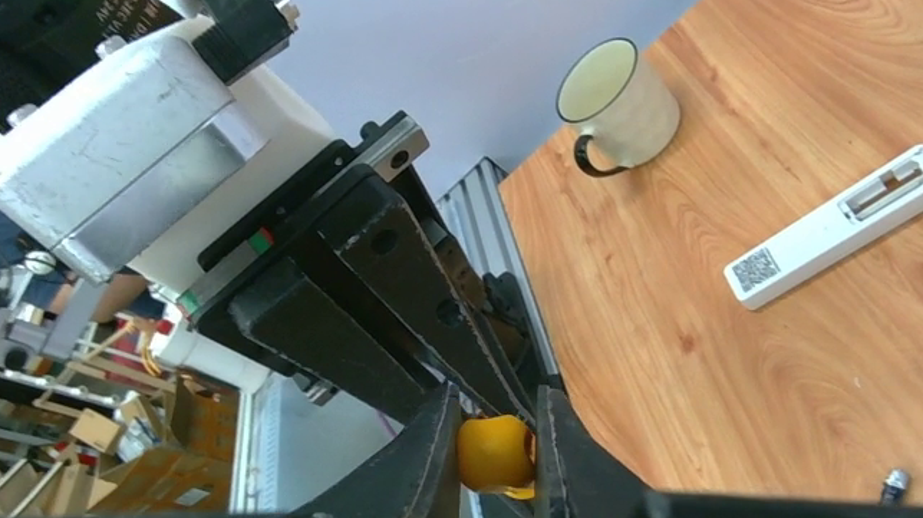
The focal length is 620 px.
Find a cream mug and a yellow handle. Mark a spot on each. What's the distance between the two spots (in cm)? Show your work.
Cream mug: at (622, 96), depth ≈ 52.7 cm
Yellow handle: at (494, 454), depth ≈ 12.3 cm
Offset in the image plane ≈ 24.7 cm
Depth offset = 52.7 − 12.3 = 40.4 cm
Total distance = √(offset in the image plane² + depth offset²) = √(24.7² + 40.4²) = 47.4 cm
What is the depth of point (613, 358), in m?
0.53
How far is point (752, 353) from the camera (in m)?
0.45
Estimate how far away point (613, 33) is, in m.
0.70
